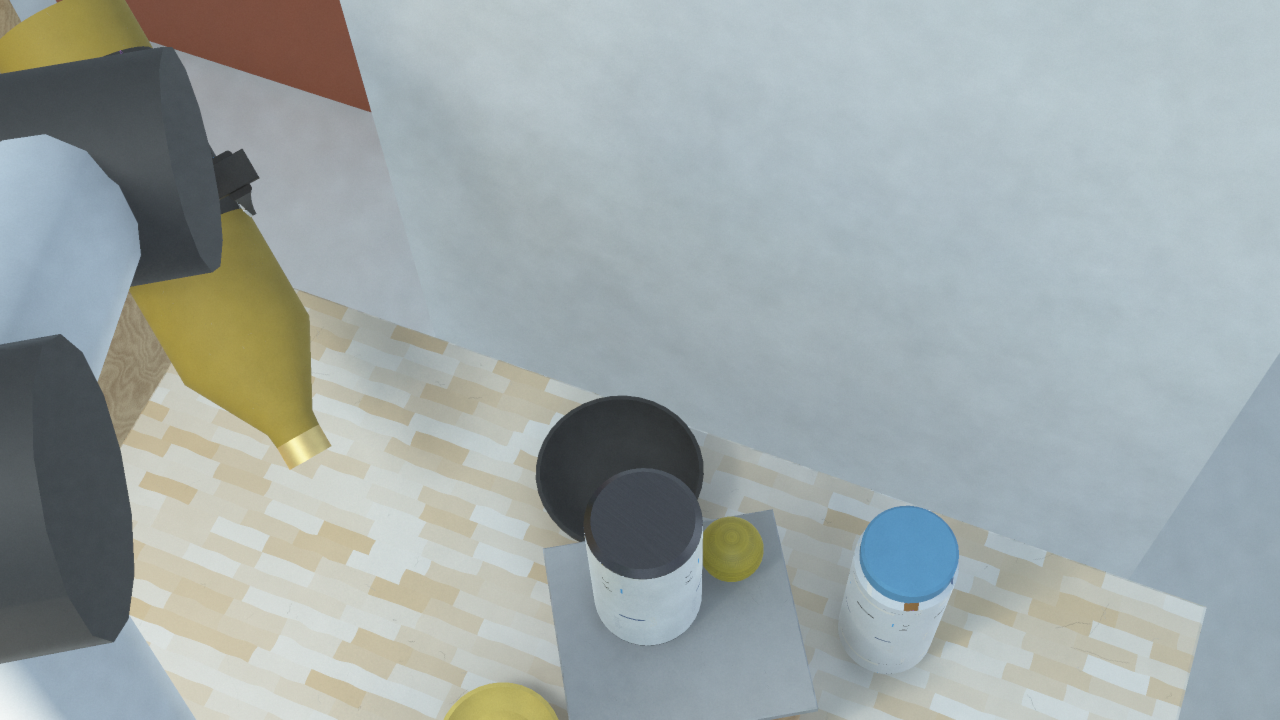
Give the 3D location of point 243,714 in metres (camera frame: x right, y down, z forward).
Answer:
(-0.265, 0.237, 1.085)

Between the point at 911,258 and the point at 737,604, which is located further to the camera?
the point at 911,258

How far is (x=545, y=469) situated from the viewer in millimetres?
1136

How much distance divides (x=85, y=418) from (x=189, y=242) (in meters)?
0.160

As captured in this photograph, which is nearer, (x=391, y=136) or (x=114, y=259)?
(x=114, y=259)

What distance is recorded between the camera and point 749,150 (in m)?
1.264

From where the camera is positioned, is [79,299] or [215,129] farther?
[215,129]

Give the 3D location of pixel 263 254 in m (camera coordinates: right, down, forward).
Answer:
(-0.233, -0.065, 1.007)

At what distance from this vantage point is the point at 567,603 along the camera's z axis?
3.285 feet

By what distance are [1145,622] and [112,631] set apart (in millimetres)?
778

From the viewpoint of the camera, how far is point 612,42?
121.5 centimetres

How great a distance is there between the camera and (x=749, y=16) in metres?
1.128

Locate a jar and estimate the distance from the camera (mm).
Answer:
(898,589), 957 mm

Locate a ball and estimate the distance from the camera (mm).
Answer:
(731, 549), 974 mm

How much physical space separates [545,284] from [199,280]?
2.088ft

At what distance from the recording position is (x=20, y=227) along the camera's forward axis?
1.954 feet

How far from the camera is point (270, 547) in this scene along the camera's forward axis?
114.1 centimetres

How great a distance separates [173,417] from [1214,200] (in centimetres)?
75.3

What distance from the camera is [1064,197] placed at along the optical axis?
45.78 inches
